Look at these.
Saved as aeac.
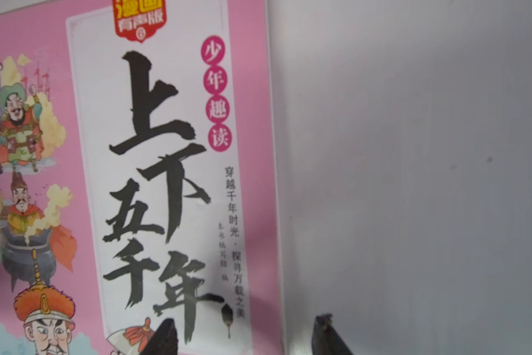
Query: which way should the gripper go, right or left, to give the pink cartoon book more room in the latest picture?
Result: right
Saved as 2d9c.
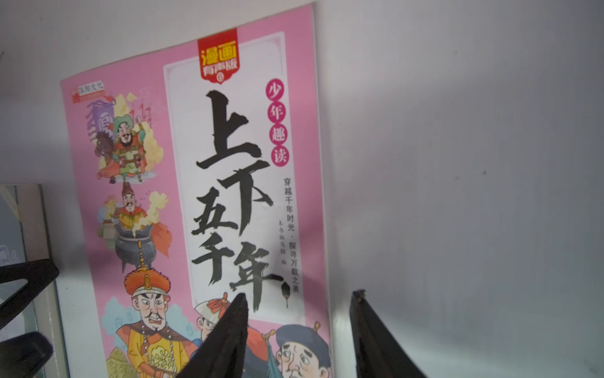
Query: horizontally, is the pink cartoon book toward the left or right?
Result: left
